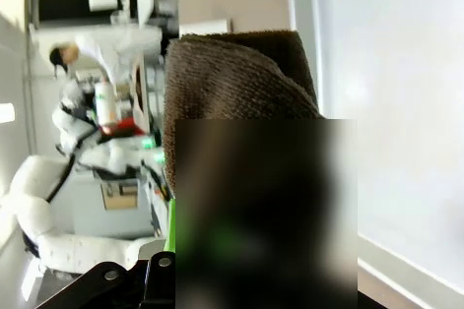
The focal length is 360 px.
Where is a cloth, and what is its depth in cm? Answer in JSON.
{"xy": [234, 79], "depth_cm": 13.5}
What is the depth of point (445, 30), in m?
0.227
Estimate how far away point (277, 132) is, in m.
0.121
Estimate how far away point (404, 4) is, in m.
0.268
